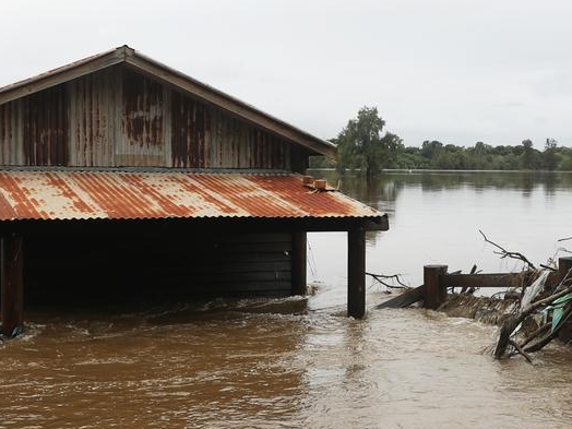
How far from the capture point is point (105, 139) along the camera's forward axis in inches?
606

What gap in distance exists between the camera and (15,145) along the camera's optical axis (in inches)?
584

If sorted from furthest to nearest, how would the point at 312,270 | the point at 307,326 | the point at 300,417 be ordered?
the point at 312,270, the point at 307,326, the point at 300,417

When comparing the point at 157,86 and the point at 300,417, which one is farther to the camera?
the point at 157,86

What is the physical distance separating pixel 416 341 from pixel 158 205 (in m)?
4.28

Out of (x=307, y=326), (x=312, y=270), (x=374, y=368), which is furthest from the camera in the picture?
(x=312, y=270)

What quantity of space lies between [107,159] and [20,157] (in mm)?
1403

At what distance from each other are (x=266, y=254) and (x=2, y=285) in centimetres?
579

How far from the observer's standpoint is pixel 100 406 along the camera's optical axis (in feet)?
29.4

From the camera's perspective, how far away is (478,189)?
73711 mm

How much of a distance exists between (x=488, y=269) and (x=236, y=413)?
16.3 m

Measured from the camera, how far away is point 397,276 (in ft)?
60.6

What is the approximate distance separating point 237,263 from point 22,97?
4.84 m

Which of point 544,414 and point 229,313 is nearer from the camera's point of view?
point 544,414

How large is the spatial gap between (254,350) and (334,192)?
421cm

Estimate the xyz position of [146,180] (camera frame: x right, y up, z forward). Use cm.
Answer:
(-232, 57, 1517)

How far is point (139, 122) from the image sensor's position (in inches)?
615

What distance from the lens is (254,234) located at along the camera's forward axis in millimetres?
16934

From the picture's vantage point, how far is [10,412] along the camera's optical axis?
28.5ft

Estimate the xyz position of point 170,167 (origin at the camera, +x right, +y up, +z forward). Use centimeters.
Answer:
(-201, 83, 1585)

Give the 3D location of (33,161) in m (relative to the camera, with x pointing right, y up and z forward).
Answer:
(-4.12, 0.88, 14.95)

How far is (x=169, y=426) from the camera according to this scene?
26.5ft

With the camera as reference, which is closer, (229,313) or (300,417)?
(300,417)
